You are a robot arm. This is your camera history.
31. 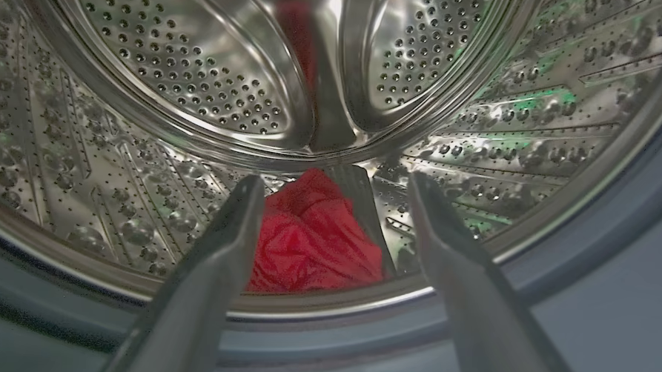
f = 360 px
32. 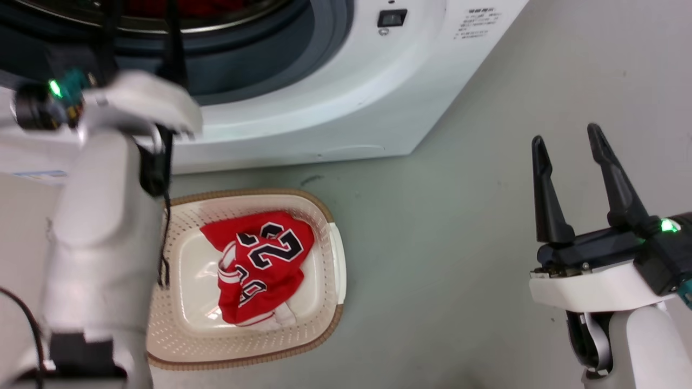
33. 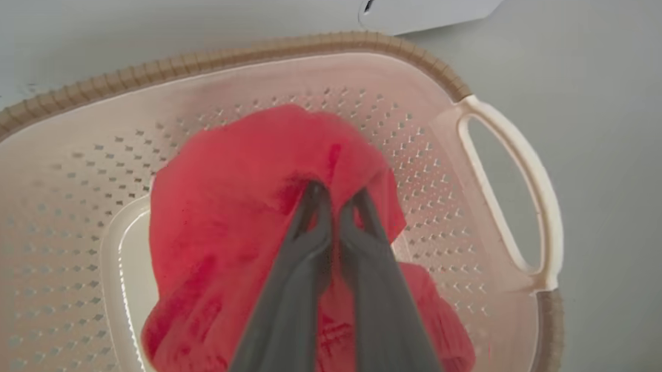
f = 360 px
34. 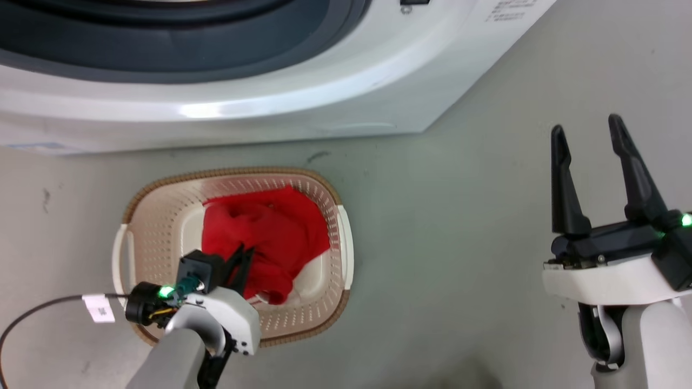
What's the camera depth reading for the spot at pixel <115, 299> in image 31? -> 177 millimetres
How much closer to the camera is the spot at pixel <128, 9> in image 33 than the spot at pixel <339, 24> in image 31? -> 171 millimetres
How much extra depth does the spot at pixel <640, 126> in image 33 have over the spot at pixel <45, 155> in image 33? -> 193 millimetres
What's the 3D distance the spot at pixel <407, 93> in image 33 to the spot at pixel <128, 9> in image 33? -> 184 millimetres
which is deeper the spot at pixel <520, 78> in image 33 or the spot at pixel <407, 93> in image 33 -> the spot at pixel <520, 78> in image 33
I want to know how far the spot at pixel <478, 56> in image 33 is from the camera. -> 395 millimetres
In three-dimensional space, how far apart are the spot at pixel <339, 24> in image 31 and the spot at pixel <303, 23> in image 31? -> 40 millimetres
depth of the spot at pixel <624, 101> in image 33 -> 408 millimetres
